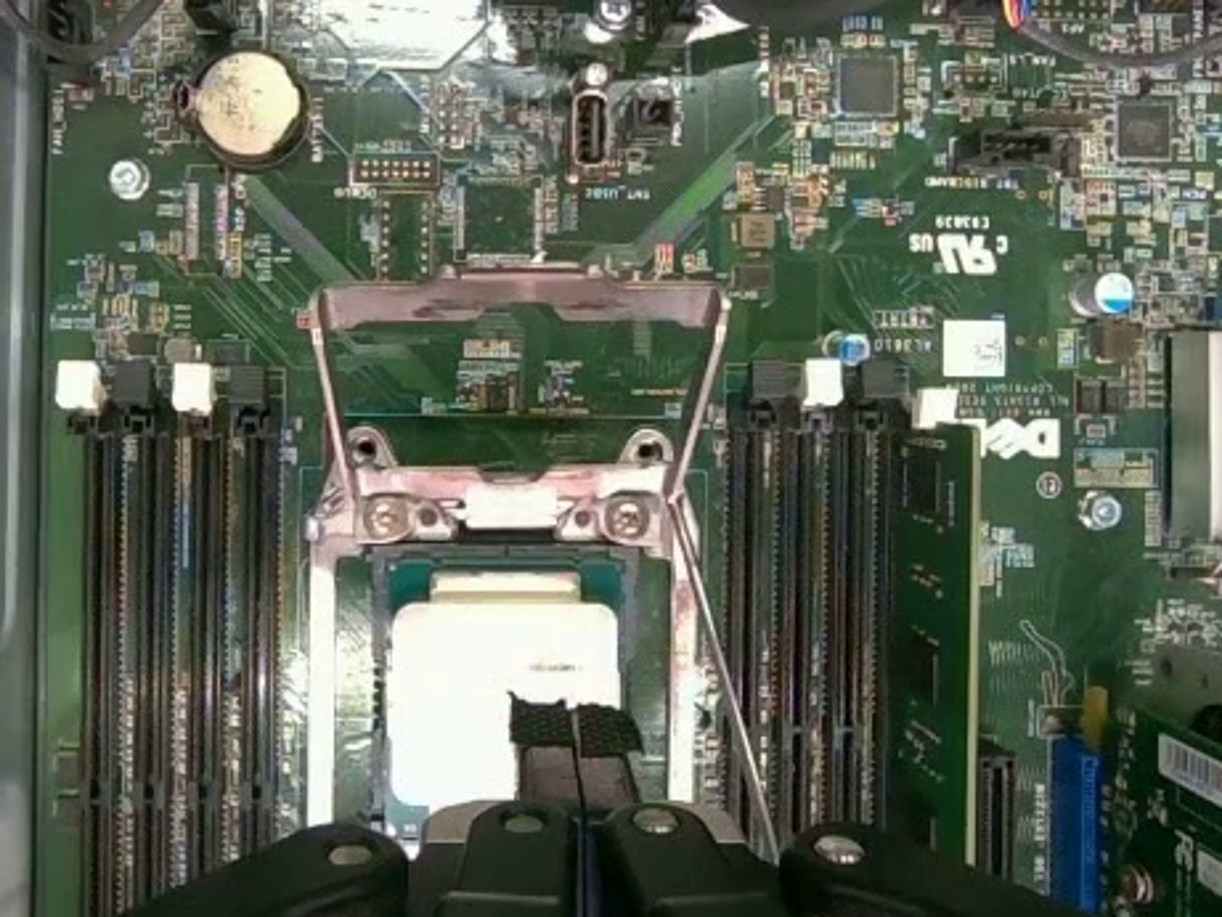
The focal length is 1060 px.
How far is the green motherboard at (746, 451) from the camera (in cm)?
21.2
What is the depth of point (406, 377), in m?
0.207
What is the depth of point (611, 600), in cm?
20.3
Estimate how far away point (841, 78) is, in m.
0.212
